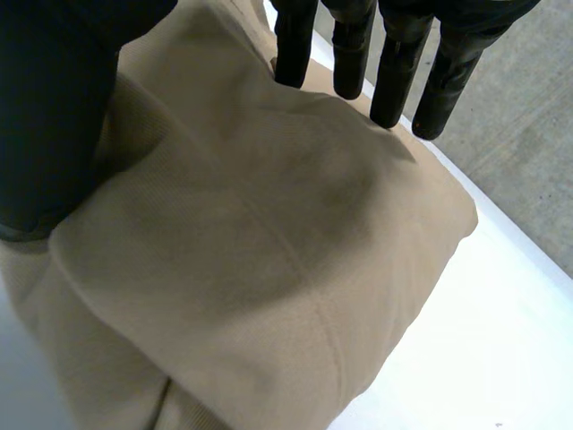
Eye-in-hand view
Give the depth of the spot at (389, 389) relative to the camera.
(A) 14.1 cm
(B) 24.5 cm
Answer: A
Give the depth of the spot at (404, 362) relative to the camera.
(A) 4.2 cm
(B) 15.7 cm
(C) 6.5 cm
(D) 10.1 cm
Answer: B
Give the depth of the spot at (559, 17) relative to the camera.
(A) 55.2 cm
(B) 35.0 cm
Answer: A
Give the depth of the spot at (508, 360) relative to the camera.
(A) 33.1 cm
(B) 21.6 cm
Answer: B
Give the depth of the spot at (498, 219) relative to the camera.
(A) 30.8 cm
(B) 147.2 cm
(C) 51.8 cm
(D) 87.4 cm
Answer: C
Give the depth of the spot at (532, 310) relative to the camera.
(A) 30.5 cm
(B) 52.4 cm
Answer: A
